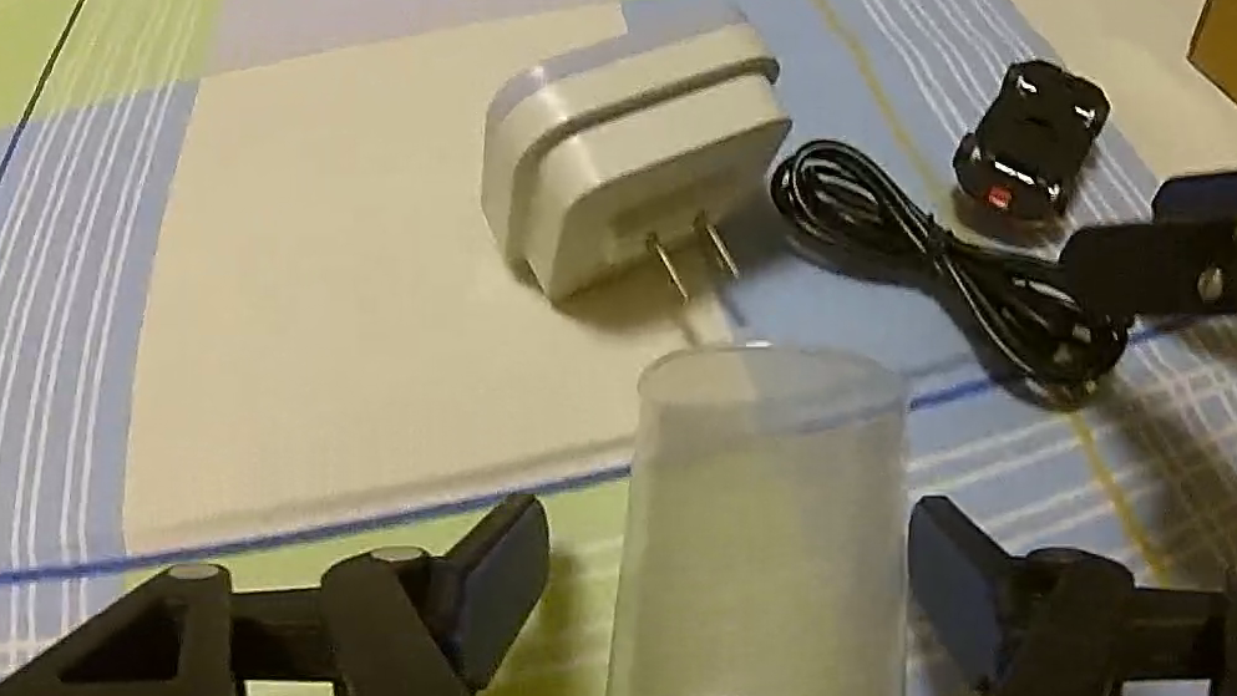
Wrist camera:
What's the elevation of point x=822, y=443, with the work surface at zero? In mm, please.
~40 mm
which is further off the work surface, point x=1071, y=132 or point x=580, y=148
Point x=580, y=148
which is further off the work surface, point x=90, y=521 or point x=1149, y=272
Point x=1149, y=272
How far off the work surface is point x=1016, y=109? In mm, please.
~20 mm
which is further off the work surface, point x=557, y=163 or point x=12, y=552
Point x=557, y=163
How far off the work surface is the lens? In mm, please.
~169 mm
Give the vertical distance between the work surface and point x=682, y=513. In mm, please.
~36 mm
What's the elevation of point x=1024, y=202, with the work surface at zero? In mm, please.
~15 mm
